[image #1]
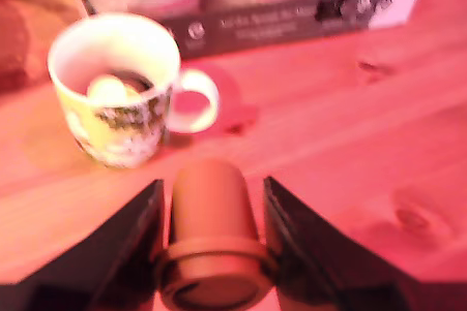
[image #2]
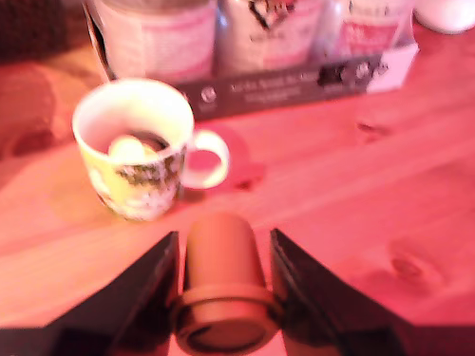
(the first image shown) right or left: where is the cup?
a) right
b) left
b)
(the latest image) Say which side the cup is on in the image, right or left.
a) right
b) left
b)
